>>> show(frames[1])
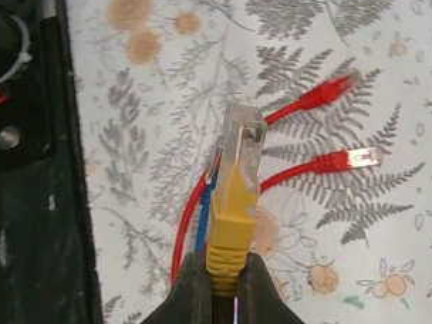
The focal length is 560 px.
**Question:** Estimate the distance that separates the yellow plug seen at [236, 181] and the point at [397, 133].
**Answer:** roughly 26.7 cm

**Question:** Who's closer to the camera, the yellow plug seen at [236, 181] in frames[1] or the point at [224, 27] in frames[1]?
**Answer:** the yellow plug seen at [236, 181] in frames[1]

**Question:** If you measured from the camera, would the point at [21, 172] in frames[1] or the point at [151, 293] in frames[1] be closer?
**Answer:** The point at [151, 293] in frames[1] is in front.

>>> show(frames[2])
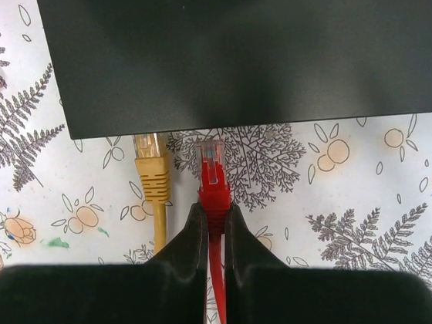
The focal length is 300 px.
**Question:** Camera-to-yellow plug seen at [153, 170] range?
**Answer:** I'd estimate 13.1 cm.

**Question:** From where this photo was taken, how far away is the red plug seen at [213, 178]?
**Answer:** I'd say 12.7 cm.

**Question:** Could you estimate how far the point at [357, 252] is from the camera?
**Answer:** Somewhere near 14.9 cm.

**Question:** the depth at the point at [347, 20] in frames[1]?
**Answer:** 39.3 cm.

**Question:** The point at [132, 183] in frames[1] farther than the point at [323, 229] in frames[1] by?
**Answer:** 5.6 cm farther.

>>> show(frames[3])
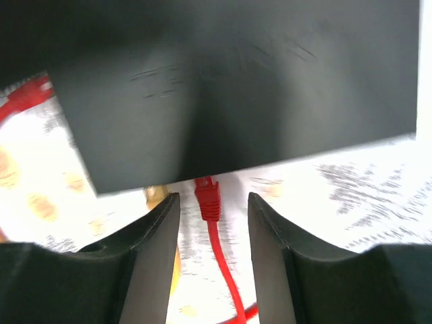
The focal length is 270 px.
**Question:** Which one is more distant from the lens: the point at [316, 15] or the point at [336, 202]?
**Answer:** The point at [336, 202], it's more distant.

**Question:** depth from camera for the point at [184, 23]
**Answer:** About 10.7 cm.

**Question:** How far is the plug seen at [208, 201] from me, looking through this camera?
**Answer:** Close to 16.7 cm.

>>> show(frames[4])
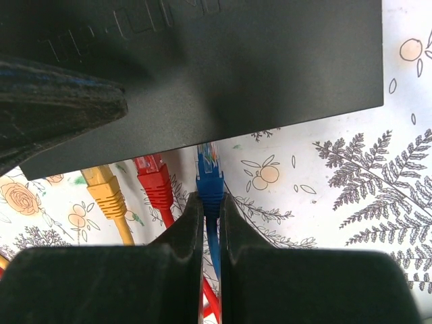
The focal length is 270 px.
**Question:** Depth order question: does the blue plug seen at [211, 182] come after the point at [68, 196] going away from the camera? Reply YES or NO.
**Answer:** NO

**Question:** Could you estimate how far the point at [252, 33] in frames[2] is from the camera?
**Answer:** The camera is 10.4 cm from the point at [252, 33] in frames[2].

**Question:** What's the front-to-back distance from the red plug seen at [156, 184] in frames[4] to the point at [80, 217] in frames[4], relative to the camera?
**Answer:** The point at [80, 217] in frames[4] sits 4.9 cm further back.

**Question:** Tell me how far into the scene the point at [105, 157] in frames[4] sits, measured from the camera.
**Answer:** The point at [105, 157] in frames[4] sits about 11.8 cm away.

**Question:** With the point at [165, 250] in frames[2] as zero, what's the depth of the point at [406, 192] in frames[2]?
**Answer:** by 4.8 cm

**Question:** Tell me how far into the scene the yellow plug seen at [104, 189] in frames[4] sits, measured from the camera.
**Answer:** 13.4 cm, roughly.

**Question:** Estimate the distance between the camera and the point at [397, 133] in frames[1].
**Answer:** Its depth is about 35.7 cm.

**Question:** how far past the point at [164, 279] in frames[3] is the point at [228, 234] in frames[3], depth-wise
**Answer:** It's 8.0 cm farther away.

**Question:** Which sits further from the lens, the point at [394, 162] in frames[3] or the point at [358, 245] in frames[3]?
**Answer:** The point at [358, 245] in frames[3] is deeper.

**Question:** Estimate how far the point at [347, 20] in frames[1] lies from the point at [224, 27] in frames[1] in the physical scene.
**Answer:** I get 9.1 cm.

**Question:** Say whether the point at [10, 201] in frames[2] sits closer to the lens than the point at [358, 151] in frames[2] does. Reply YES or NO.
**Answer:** NO

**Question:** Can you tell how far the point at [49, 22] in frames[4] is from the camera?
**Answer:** 9.6 cm from the camera.

